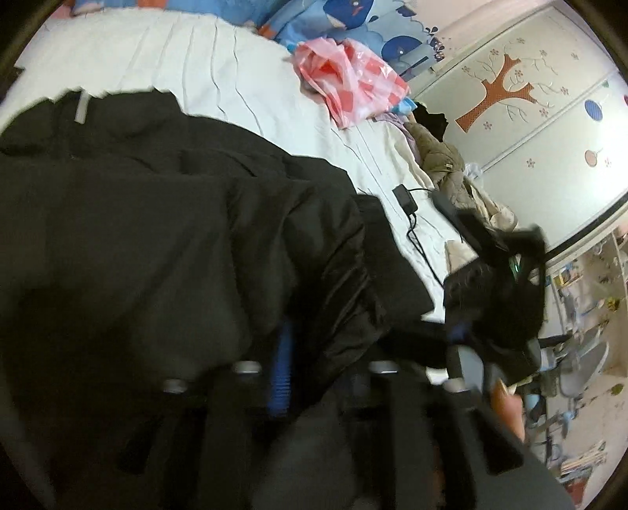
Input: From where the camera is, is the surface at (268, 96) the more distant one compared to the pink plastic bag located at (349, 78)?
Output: Nope
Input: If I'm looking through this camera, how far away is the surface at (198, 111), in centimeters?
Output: 24.8 cm.
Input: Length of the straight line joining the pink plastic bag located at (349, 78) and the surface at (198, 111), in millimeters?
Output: Roughly 406 mm.
